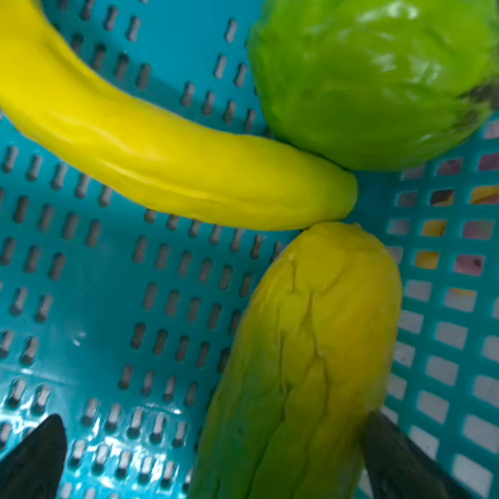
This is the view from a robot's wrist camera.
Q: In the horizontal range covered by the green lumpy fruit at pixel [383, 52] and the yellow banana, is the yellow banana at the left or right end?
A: left
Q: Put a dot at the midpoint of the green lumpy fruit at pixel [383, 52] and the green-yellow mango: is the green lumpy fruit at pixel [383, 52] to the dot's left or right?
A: right
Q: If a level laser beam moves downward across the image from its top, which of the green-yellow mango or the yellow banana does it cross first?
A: the yellow banana
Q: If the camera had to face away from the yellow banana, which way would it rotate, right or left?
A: right
